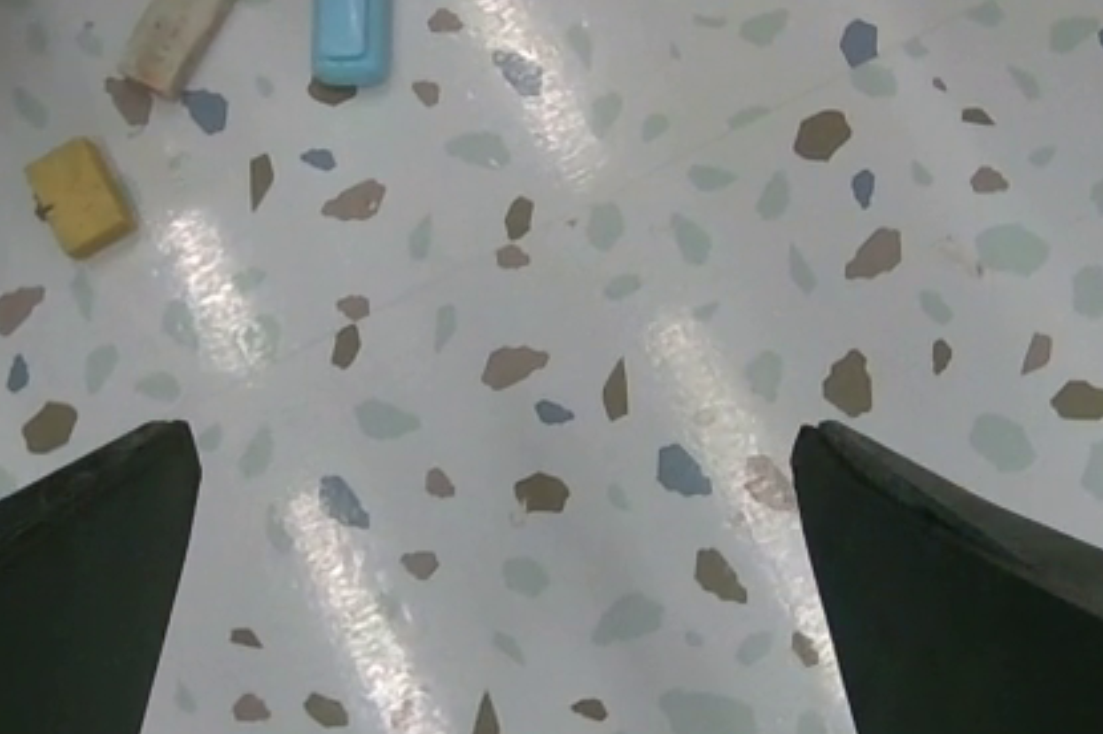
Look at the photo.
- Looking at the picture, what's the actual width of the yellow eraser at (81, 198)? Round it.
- Approximately 1 inch.
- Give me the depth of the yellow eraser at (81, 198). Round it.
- Approximately 13 inches.
